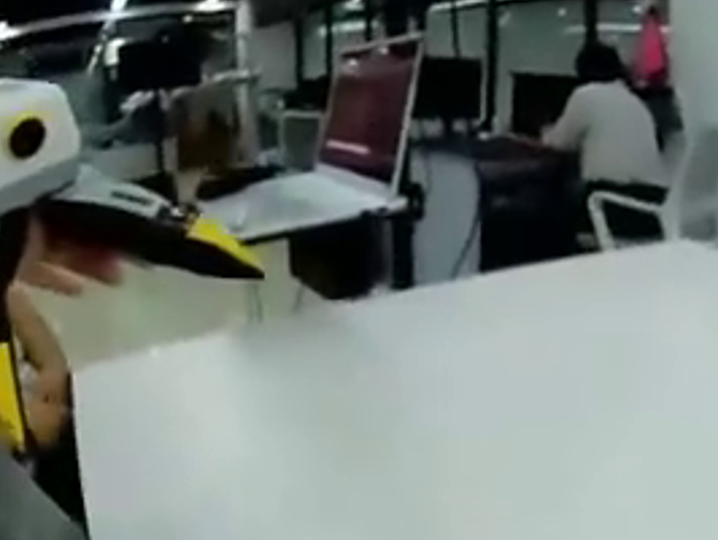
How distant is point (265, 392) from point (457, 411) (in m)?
0.186

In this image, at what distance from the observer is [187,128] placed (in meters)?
3.781

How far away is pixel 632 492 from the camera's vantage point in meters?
0.384

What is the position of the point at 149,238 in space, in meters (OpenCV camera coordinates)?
(-0.112, -0.019, 0.293)

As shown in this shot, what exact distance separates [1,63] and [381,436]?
5496mm

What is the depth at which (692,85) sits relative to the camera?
1995mm

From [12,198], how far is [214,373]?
0.358 meters

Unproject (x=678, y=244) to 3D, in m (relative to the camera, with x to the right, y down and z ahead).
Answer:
(0.662, -0.069, 1.061)

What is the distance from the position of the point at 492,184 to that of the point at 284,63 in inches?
149.03

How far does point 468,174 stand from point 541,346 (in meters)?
1.620

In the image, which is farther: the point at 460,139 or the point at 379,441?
the point at 460,139

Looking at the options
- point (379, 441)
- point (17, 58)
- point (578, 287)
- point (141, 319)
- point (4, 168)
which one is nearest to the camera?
point (4, 168)

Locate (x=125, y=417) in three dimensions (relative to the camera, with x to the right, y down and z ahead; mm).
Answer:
(-224, 134, 499)

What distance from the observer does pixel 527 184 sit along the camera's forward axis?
2.150 metres

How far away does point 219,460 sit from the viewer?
441 mm

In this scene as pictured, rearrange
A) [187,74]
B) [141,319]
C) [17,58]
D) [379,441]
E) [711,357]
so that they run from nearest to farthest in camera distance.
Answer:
1. [379,441]
2. [711,357]
3. [141,319]
4. [187,74]
5. [17,58]

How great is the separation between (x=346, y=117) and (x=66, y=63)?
477.2 cm

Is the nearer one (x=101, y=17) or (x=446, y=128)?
(x=446, y=128)

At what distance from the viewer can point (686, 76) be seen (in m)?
2.014

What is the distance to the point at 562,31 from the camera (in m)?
3.609

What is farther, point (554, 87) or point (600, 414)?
point (554, 87)

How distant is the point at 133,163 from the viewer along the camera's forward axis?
11.316 feet

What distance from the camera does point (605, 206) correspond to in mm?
1899
